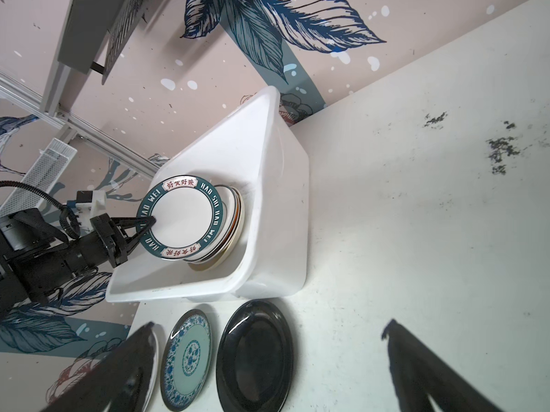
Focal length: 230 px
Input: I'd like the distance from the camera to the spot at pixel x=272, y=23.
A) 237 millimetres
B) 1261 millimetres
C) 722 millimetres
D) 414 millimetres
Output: D
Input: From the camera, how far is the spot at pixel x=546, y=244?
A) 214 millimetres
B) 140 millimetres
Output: A
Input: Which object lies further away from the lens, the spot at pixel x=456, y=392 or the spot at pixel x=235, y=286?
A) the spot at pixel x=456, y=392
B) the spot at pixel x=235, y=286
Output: B
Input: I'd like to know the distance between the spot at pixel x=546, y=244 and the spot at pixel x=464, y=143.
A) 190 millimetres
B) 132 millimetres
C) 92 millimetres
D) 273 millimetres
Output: B
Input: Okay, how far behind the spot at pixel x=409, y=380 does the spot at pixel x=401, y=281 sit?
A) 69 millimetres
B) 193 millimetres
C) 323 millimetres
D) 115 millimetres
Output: B
